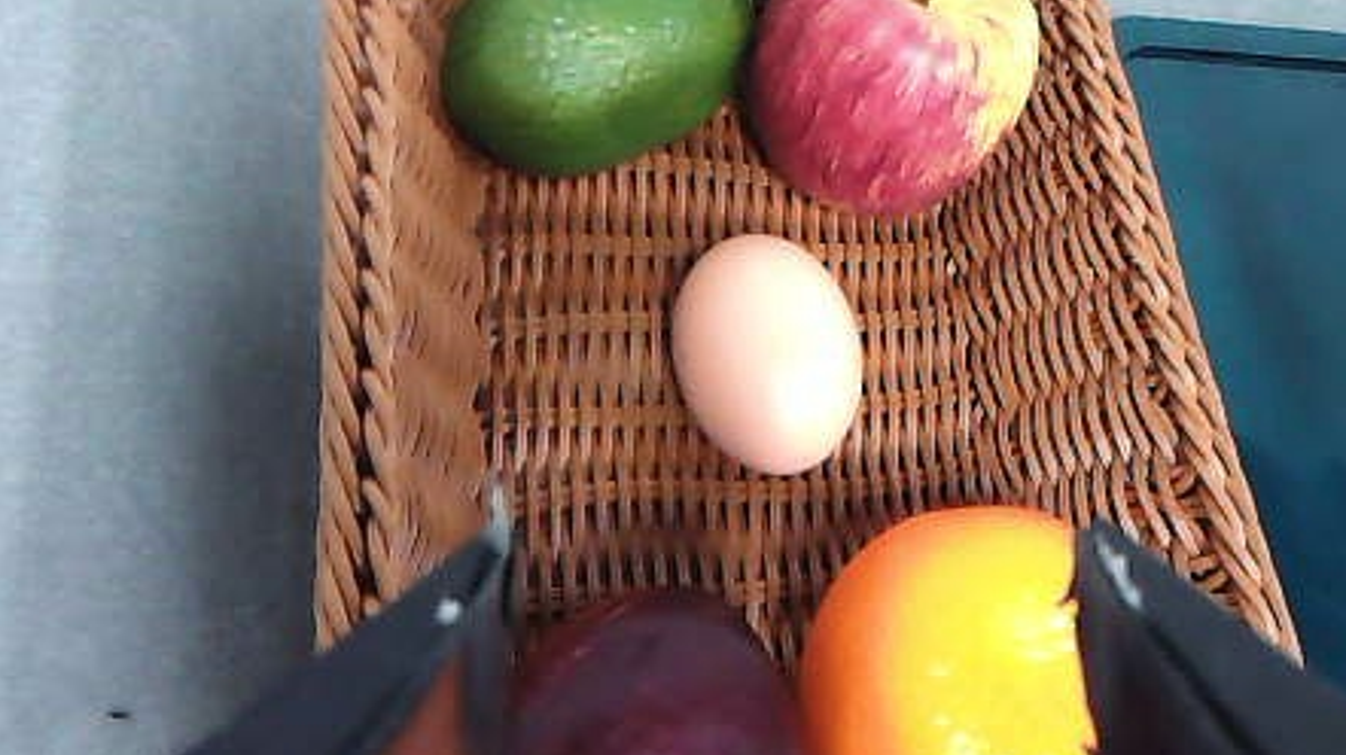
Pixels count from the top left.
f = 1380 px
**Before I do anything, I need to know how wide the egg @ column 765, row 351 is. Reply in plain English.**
That'd be about 4.3 centimetres.

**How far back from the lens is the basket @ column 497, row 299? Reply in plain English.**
Close to 33.8 centimetres.

